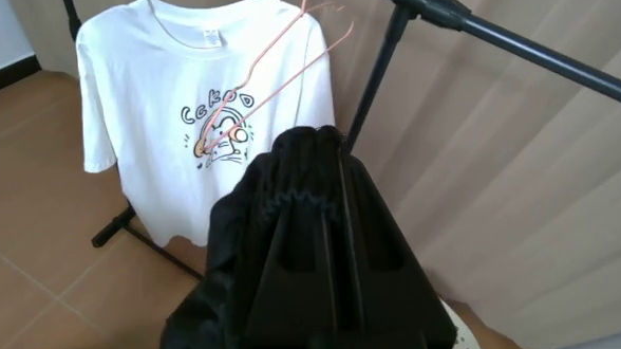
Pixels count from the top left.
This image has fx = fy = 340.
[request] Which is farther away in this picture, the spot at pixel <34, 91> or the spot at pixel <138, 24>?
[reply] The spot at pixel <34, 91>, by depth.
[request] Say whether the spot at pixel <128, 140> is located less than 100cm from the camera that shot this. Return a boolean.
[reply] true
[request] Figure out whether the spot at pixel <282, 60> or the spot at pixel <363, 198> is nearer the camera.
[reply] The spot at pixel <363, 198>, by the look of it.
